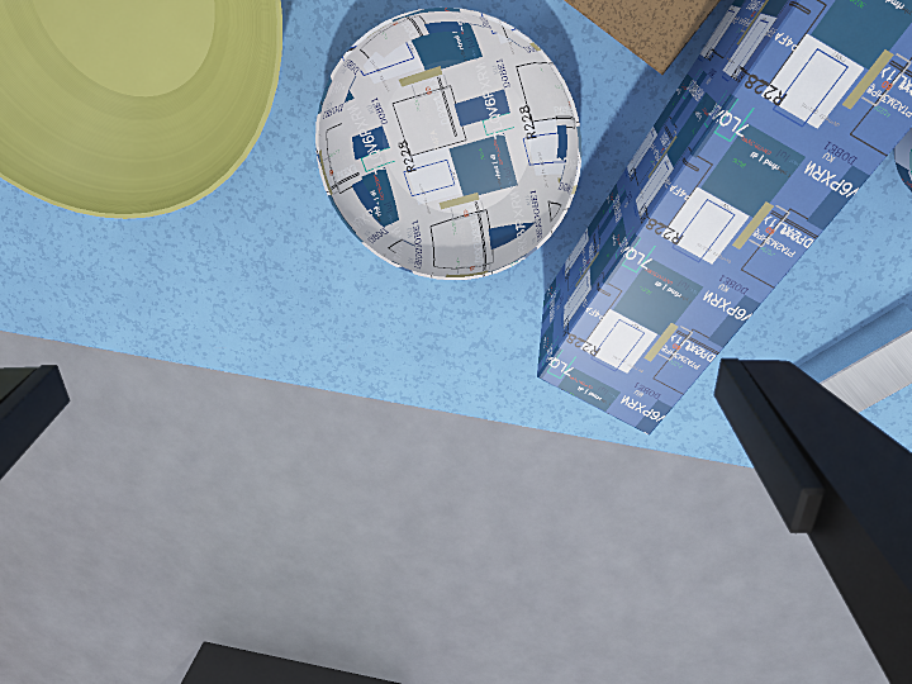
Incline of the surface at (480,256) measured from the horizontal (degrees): 61
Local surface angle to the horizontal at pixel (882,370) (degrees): 0
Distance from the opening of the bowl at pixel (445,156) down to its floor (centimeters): 3
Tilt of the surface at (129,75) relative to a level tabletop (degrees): 0
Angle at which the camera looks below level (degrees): 60
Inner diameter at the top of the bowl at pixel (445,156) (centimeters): 12
